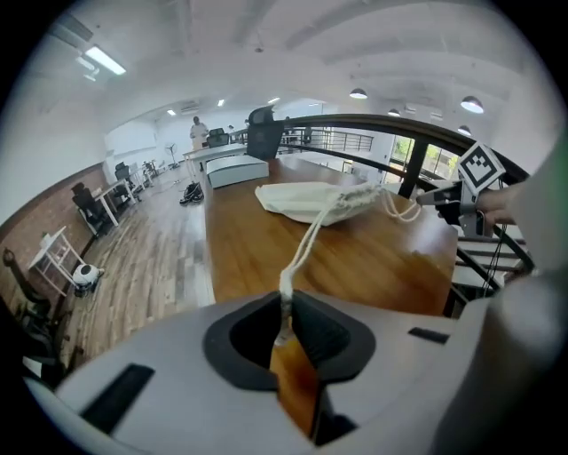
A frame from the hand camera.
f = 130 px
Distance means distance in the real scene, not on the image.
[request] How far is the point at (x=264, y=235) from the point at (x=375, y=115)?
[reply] ~717 mm
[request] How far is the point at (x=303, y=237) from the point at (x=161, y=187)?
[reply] ~4765 mm
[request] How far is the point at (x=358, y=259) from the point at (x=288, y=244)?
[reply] ~119 mm
